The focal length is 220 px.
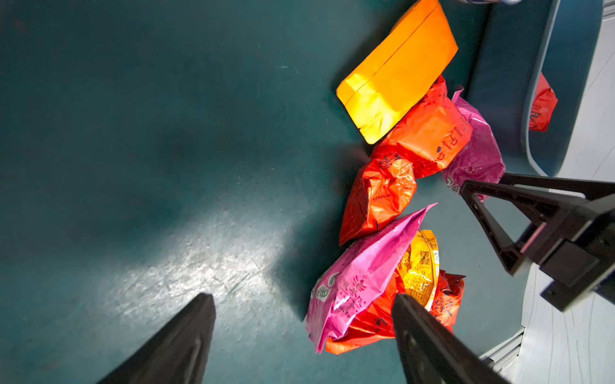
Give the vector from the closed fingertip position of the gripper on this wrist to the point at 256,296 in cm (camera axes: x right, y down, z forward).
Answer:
(-3.7, 2.6, 6.6)

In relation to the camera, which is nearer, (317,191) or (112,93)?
(112,93)

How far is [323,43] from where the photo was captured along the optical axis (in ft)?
0.52

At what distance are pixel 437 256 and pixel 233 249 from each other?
0.691ft

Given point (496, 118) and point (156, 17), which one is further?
point (496, 118)

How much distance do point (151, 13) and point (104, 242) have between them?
0.371 ft

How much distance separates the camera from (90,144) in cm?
10.5

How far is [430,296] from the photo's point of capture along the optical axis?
0.21 meters

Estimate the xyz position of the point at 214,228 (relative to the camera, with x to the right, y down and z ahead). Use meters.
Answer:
(-0.059, 0.024, 0.139)

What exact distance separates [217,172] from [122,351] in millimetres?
110

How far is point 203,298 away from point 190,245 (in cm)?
5.6

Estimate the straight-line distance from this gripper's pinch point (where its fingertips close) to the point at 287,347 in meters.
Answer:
0.12

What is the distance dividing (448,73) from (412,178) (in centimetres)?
14.9

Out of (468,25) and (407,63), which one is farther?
(468,25)

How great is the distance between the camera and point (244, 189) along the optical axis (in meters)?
0.15

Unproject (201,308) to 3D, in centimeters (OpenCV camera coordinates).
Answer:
(-4.0, 4.3, 8.2)

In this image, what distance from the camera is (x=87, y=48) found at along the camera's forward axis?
3.93 inches

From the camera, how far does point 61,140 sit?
3.93 inches

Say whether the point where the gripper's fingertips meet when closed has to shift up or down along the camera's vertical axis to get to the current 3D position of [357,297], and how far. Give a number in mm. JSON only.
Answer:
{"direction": "down", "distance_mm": 19}

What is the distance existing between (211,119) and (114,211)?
0.227ft

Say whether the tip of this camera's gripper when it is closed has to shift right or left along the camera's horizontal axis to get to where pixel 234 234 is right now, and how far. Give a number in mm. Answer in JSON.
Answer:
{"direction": "left", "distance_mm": 49}

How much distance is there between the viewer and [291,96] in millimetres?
152

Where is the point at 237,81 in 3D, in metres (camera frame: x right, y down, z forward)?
(-0.042, -0.062, 0.134)

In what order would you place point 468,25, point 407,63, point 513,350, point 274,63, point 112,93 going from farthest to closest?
point 513,350 → point 468,25 → point 407,63 → point 274,63 → point 112,93

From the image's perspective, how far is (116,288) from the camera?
11.8 centimetres

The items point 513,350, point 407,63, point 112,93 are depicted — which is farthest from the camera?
point 513,350

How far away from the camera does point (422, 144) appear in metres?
0.17
